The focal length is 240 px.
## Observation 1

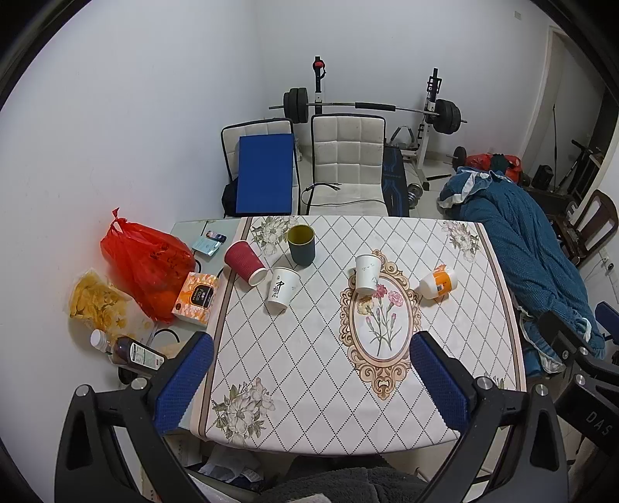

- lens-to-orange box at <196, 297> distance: 57 cm
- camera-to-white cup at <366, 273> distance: 57 cm
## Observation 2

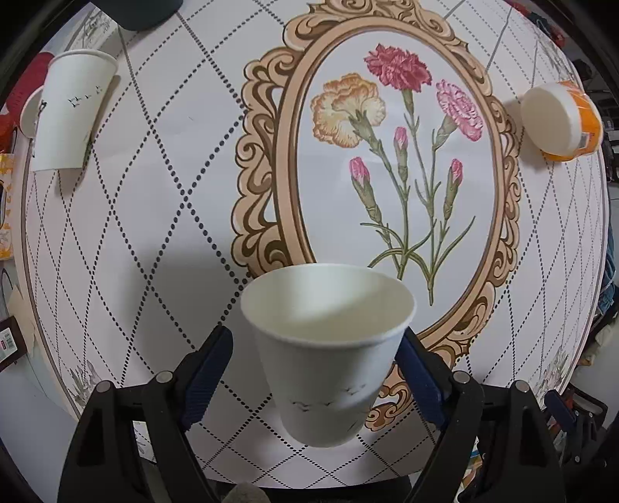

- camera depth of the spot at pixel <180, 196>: 13 cm
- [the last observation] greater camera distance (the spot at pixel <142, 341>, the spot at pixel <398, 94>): The spot at pixel <142, 341>
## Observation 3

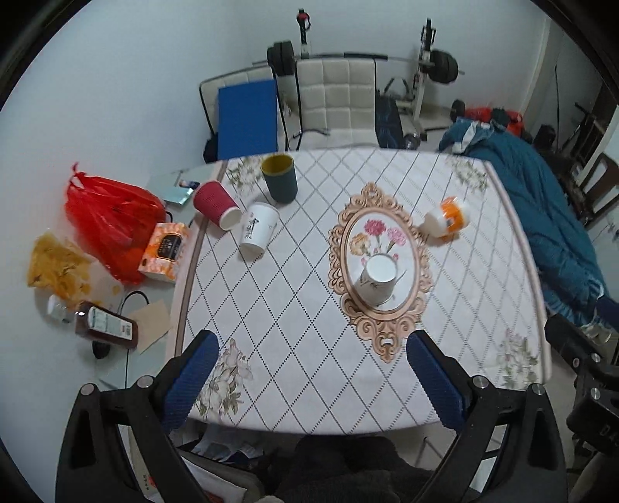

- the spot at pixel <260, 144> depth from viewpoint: 99 cm
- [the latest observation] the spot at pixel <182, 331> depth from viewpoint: 43 cm
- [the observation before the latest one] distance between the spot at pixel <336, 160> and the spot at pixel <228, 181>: 6 cm
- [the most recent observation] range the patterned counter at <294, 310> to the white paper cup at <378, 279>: 17 cm
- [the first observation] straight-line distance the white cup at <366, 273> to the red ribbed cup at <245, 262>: 31 cm
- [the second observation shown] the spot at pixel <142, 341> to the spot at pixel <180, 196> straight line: 12 cm
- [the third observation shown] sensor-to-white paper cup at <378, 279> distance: 36 cm
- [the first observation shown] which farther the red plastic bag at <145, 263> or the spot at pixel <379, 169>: The spot at pixel <379, 169>
